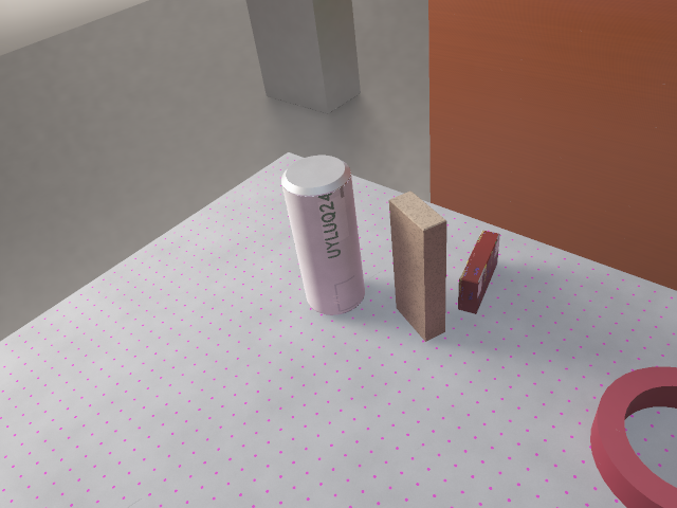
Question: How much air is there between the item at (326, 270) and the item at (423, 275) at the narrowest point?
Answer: 3 centimetres

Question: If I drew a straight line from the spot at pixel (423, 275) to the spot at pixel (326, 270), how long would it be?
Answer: 8 centimetres

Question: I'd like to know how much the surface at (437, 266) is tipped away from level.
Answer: 90°

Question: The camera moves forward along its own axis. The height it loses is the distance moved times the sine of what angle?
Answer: 40°

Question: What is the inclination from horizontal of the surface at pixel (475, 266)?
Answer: 0°

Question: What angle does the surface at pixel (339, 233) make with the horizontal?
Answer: 90°

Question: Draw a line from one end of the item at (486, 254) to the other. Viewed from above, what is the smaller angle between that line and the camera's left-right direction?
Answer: 63°

